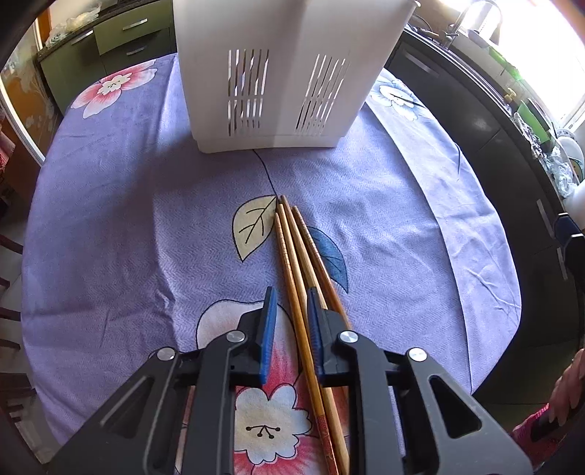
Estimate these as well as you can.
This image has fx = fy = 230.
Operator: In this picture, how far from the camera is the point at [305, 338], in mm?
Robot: The camera is 132 millimeters from the point at [305, 338].
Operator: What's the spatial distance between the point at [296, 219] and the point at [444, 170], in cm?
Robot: That's roughly 22.0 centimeters.
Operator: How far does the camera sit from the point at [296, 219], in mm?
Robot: It's 165 millimeters away.
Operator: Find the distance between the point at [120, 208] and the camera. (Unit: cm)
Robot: It's 14.3 centimeters away.
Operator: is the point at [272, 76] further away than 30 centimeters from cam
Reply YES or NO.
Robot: NO.
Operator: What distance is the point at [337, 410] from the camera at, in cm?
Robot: The camera is 11.9 centimeters from the point at [337, 410].
